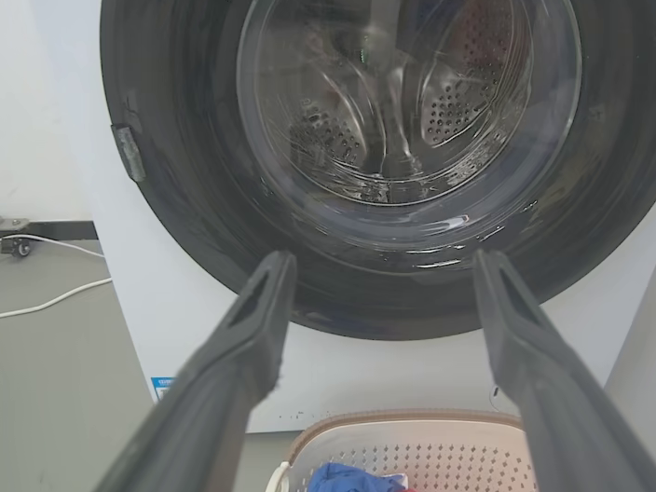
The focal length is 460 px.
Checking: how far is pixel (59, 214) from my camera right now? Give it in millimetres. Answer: 1151
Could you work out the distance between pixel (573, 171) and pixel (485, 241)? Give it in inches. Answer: 4.2
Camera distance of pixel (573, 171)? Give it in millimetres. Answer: 403
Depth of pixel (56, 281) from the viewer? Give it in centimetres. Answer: 105.1
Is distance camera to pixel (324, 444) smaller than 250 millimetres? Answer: nope
